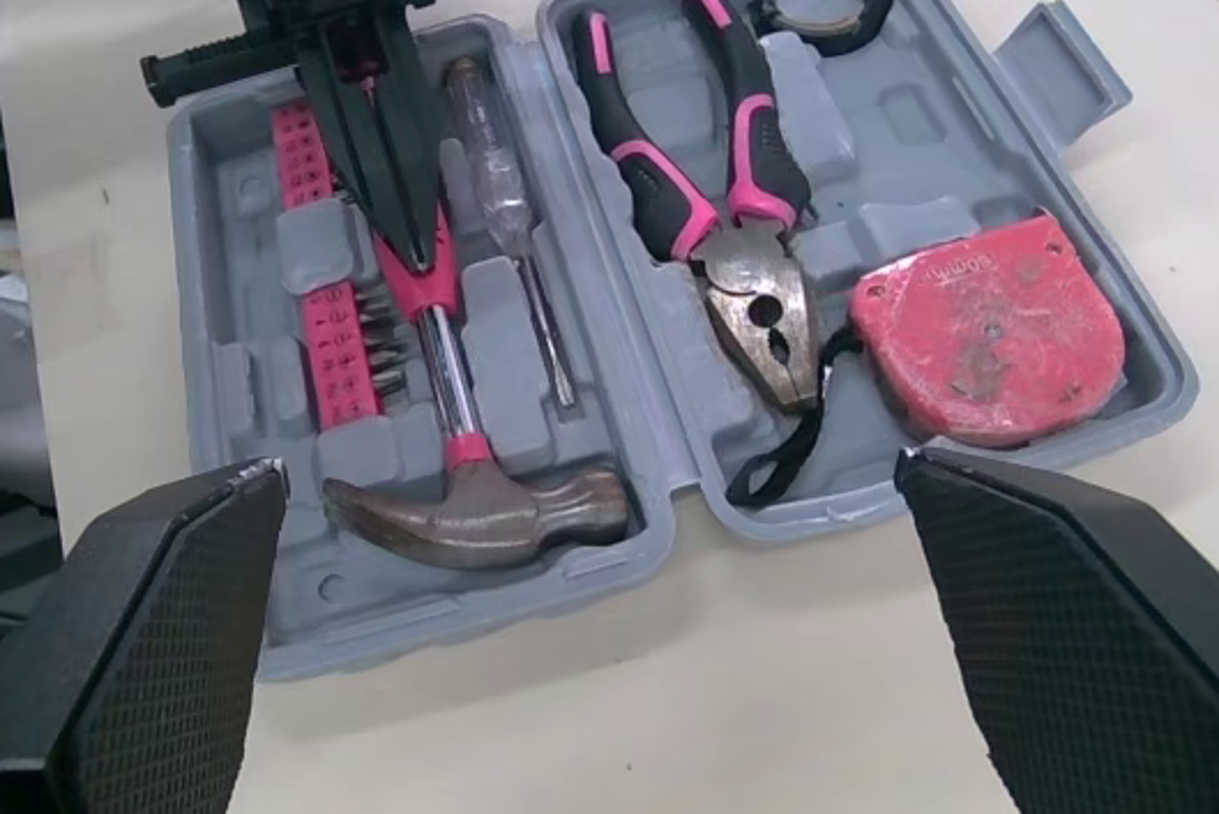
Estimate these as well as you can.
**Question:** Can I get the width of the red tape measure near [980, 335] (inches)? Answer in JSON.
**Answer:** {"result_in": 2.4}

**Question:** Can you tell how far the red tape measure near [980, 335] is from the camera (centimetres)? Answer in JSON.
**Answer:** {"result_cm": 23.1}

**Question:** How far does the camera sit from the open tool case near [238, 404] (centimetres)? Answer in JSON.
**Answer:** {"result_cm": 25.8}

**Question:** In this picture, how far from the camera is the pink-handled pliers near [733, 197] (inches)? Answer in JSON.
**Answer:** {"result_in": 10.0}

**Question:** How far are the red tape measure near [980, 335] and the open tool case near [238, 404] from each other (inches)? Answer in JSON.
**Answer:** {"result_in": 7.9}

